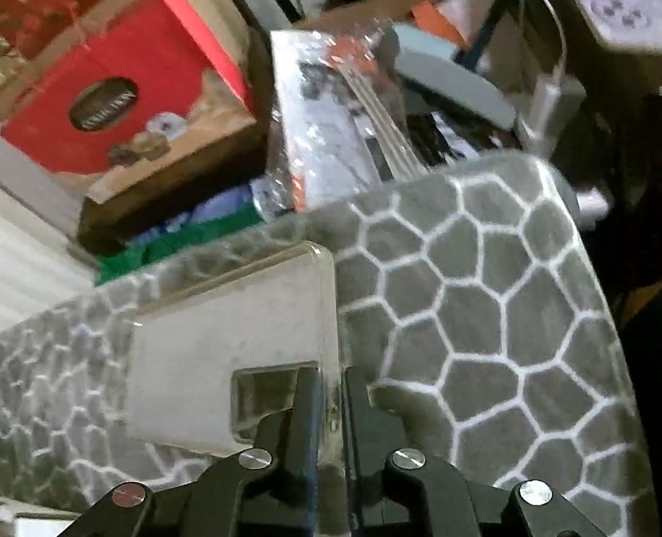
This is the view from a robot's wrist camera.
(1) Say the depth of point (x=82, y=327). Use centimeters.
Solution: Around 25.7 cm
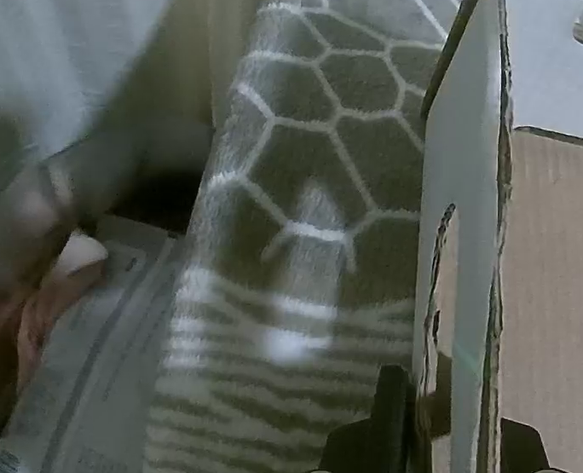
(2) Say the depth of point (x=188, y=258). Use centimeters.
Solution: Around 14.1 cm
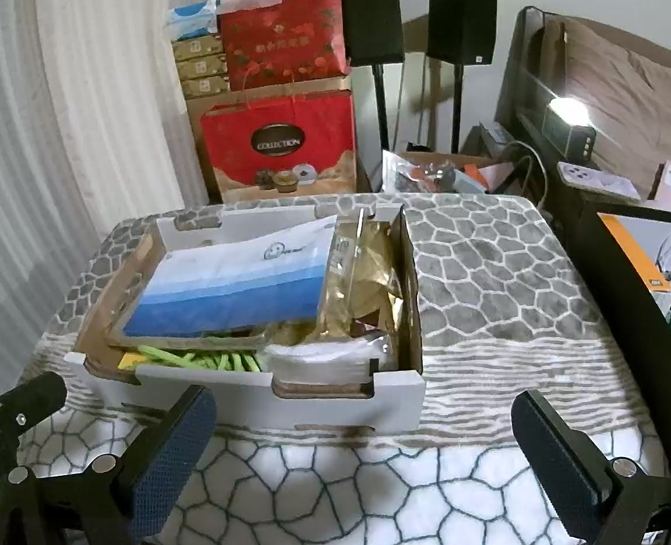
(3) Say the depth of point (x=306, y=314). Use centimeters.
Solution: Around 20.5 cm
